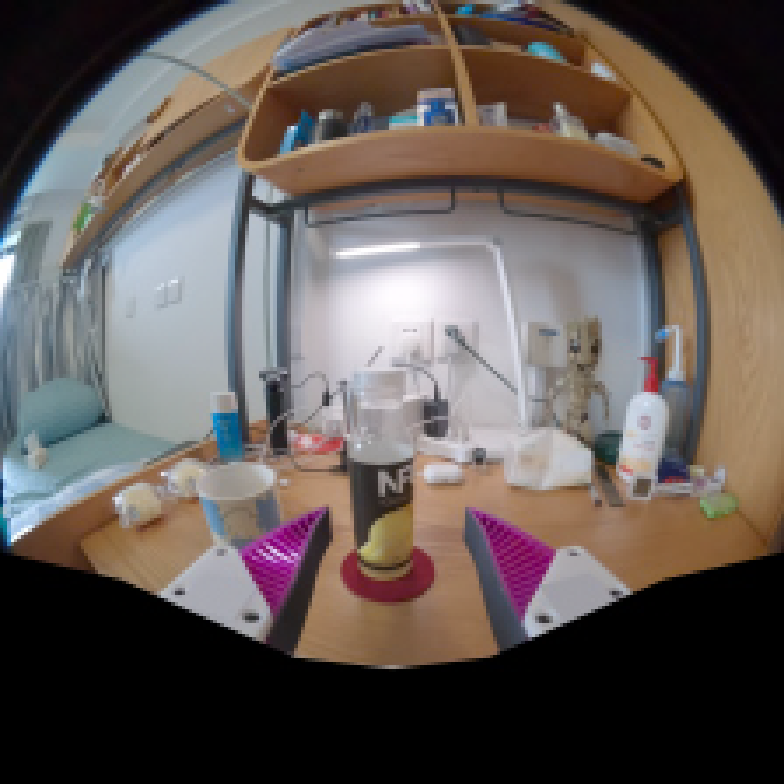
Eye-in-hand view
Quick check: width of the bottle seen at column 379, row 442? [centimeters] 4.5 centimeters
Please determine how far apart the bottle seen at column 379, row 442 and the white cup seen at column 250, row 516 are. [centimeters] 13.8 centimeters
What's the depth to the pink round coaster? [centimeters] 24.1 centimeters
